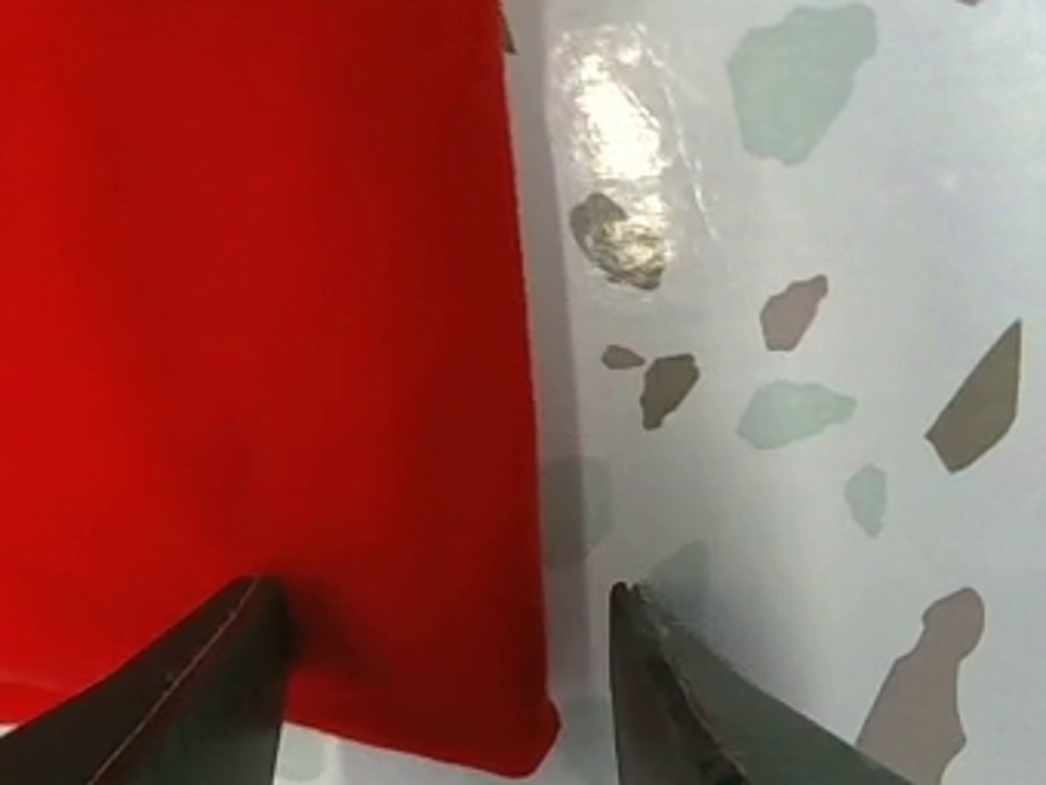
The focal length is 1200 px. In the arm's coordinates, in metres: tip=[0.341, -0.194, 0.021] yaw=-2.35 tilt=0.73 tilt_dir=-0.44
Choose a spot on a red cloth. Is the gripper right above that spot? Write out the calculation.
Red cloth: pixel (16, 229)
Where the gripper would land: (462, 592)
Gap right in the picture ≈ -0.060 m
Gap up in the picture ≈ 0.046 m
Picture right, in the arm's axes = (cos(yaw), sin(yaw)) = (cos(-2.35), sin(-2.35)) = (-0.703, -0.711)
Picture up, in the arm's axes = (-sin(yaw), cos(yaw)) = (0.711, -0.703)
Move = gap right × picture right + gap up × picture up = -0.060 × (-0.703, -0.711) + 0.046 × (0.711, -0.703) = (0.075, 0.010) m
Goal = tip + move = (0.341, -0.194) + (0.075, 0.010) = (0.416, -0.184) m
Distance to move = √(0.075² + 0.010²) = 0.076 m
Lined up (within 0.02 m)? 0.076 ≥ 0.02, so no
